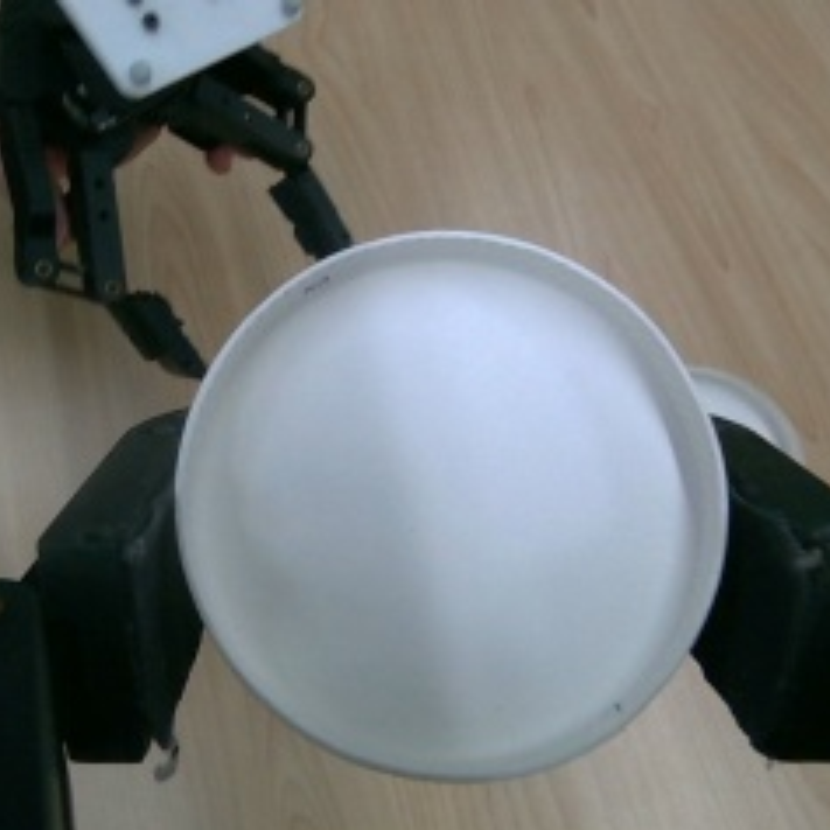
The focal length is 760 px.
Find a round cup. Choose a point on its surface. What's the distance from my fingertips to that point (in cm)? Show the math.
Where the fingertips would meet: at (429, 464), depth ≈ 11.2 cm
Round cup: at (453, 502), depth ≈ 7.8 cm
Ahead = object depth - fingertip depth = 7.8 - 11.2 = -3.4 cm
Right of the fingertips ≈ 0.0 cm
Down from the fingertips ≈ 0.2 cm
Total distance = sqrt(ahead^2 + right^2 + down^2) = sqrt((-3.4)^2 + 0.0^2 + 0.2^2) = 3.4 cm
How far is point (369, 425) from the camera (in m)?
0.078
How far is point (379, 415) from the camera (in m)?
0.079
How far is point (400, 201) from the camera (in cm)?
41.8
